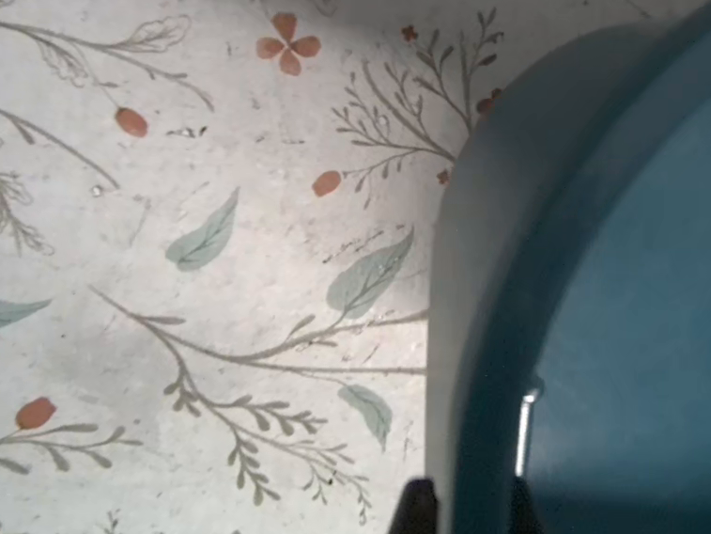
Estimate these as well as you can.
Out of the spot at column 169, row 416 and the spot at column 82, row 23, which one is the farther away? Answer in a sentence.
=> Between the spot at column 169, row 416 and the spot at column 82, row 23, the object deeper in the scene is the spot at column 169, row 416.
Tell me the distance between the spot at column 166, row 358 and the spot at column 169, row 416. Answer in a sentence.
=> The distance of the spot at column 166, row 358 from the spot at column 169, row 416 is about 1.8 centimetres.
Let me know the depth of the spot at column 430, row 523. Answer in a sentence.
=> By my estimate, the spot at column 430, row 523 is 8.8 centimetres from the camera.
